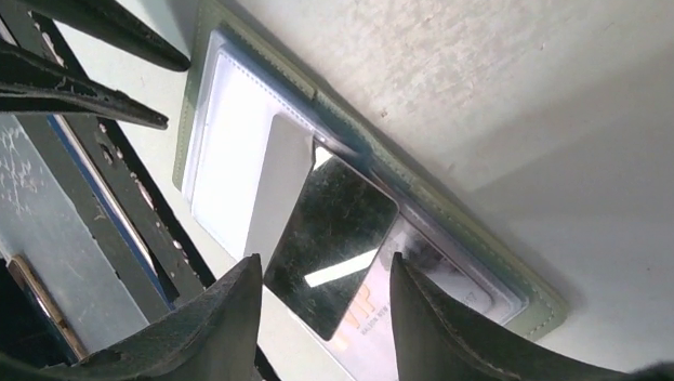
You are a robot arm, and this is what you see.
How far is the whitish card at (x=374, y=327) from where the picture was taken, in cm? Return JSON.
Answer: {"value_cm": 17.4}
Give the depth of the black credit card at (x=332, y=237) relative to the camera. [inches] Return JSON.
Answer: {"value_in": 6.6}
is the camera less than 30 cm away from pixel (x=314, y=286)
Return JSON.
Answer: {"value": true}
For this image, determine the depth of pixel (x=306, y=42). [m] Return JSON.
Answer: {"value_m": 0.152}
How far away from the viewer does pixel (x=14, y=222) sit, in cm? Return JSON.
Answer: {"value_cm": 51.7}
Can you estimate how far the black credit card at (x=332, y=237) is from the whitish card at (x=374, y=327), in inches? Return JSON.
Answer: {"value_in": 1.5}
